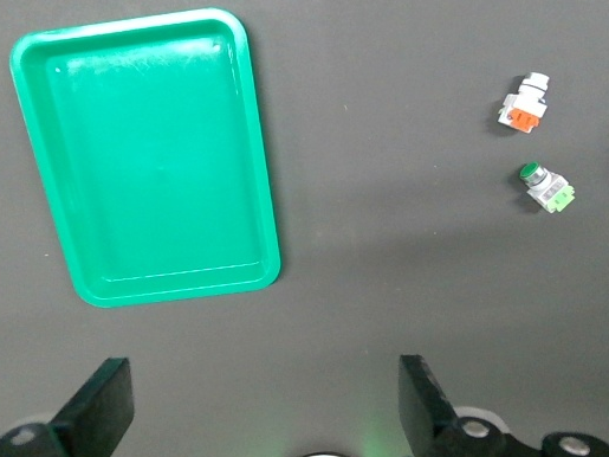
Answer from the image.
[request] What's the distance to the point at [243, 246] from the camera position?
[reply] 58.8 centimeters.
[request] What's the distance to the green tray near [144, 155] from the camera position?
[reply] 54.8 centimeters.
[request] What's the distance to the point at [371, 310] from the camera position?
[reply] 62.5 centimeters.
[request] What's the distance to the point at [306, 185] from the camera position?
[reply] 56.7 centimeters.
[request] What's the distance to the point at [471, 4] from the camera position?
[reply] 50.6 centimeters.
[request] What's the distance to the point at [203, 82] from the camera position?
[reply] 52.3 centimeters.
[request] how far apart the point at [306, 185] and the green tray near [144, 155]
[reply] 20.0 centimeters.
